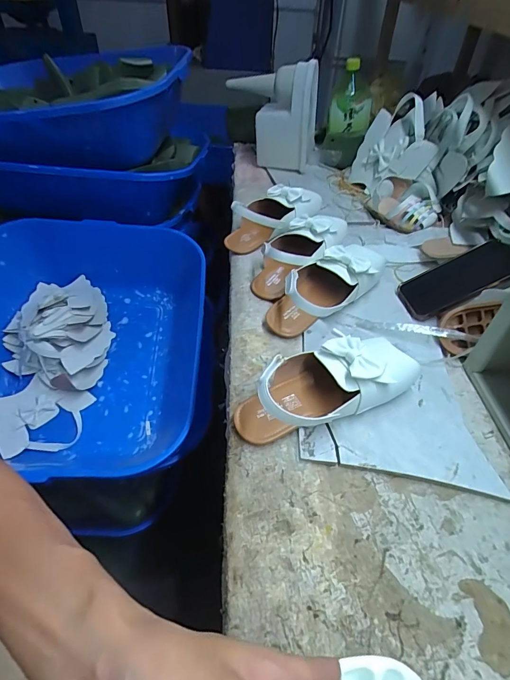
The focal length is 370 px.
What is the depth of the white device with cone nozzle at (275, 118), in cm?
84.6
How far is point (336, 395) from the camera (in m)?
0.360
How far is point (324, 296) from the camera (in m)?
0.493
